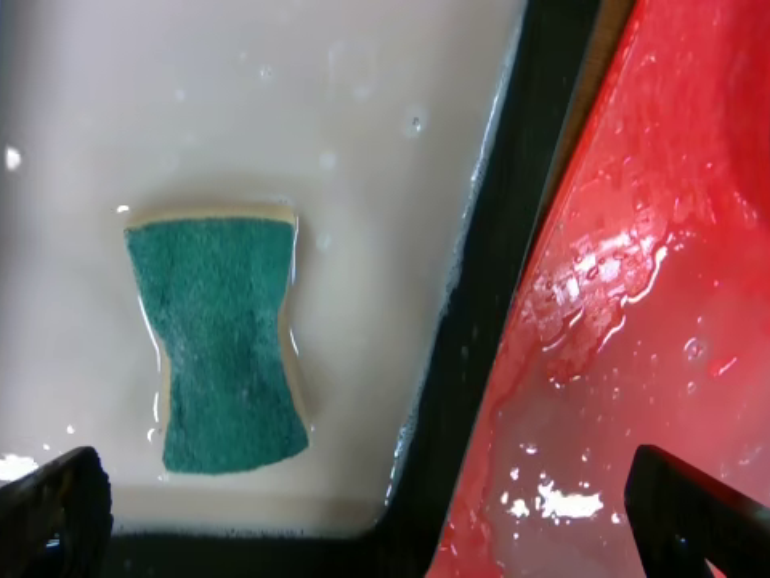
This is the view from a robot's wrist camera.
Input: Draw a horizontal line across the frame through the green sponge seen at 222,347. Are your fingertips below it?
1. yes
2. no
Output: 1
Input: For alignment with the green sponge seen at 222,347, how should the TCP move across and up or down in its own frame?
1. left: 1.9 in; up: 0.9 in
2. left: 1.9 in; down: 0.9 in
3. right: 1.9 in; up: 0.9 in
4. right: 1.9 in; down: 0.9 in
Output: 2
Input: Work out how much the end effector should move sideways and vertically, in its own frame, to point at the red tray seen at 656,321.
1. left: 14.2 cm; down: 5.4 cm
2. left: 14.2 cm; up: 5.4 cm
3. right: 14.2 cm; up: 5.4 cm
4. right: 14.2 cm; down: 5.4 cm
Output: 4
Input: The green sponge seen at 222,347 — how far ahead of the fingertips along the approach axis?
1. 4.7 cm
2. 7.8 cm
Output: 2
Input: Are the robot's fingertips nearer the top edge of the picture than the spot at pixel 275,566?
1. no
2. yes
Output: 2
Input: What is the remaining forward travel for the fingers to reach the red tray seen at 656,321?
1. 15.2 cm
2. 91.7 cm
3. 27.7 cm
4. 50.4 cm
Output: 1
